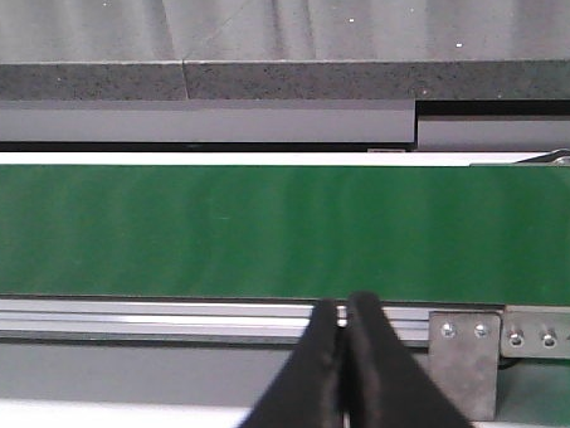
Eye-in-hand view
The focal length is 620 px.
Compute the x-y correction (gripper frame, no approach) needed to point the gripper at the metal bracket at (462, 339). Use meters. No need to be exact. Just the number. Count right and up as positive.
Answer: 0.05, -0.11
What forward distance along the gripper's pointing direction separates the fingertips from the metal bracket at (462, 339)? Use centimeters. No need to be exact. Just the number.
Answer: 15
